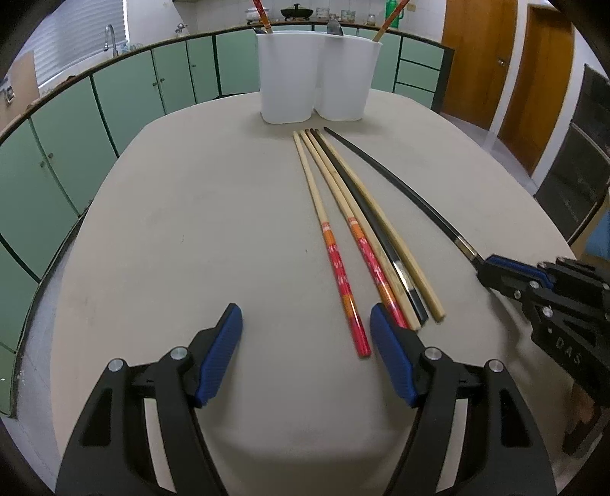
Checking point 389,119 against point 496,191, the farther from the camera turns out to be point 389,119.
Checking point 177,369 against point 353,89, the farther from the camera turns out to be point 353,89.
Checking point 326,161 against point 432,321, the farther from the camera turns out to be point 326,161.
Along the camera's viewing axis, point 356,75 is 220 mm out.
